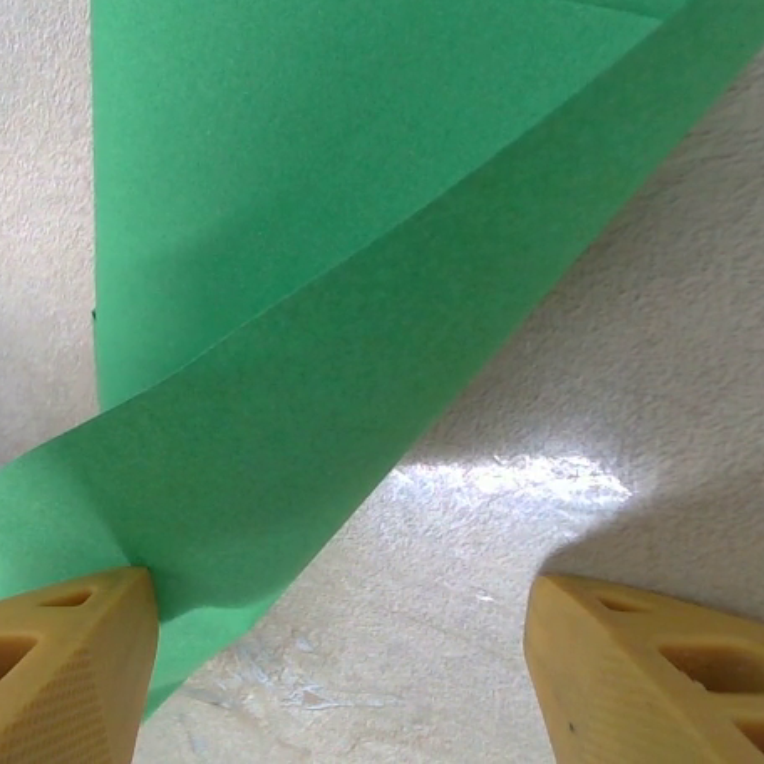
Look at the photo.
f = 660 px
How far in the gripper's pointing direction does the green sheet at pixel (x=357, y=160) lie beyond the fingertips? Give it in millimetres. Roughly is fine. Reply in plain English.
9 mm ahead.
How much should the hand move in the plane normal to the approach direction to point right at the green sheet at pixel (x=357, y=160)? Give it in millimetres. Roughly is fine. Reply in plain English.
The gripper should go 1 mm to the right and 59 mm up.
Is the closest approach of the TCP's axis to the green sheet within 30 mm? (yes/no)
No.
